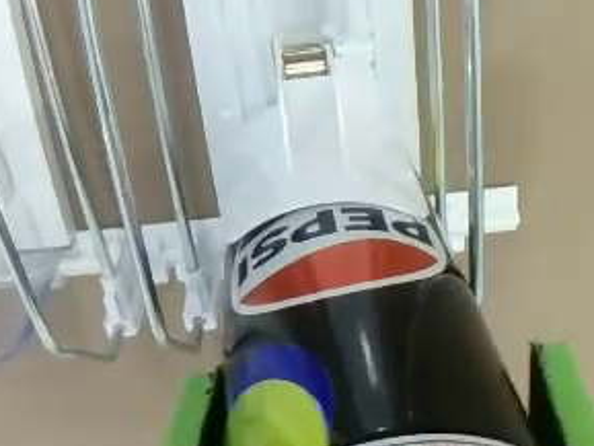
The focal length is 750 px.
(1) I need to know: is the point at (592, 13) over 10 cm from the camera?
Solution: Yep
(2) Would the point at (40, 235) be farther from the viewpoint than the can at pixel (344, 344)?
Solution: Yep
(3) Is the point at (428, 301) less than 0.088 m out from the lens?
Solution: Nope
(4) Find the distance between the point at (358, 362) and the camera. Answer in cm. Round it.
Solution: 11 cm
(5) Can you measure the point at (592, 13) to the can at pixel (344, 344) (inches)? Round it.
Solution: 6 in
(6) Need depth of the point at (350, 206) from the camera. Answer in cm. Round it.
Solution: 15 cm
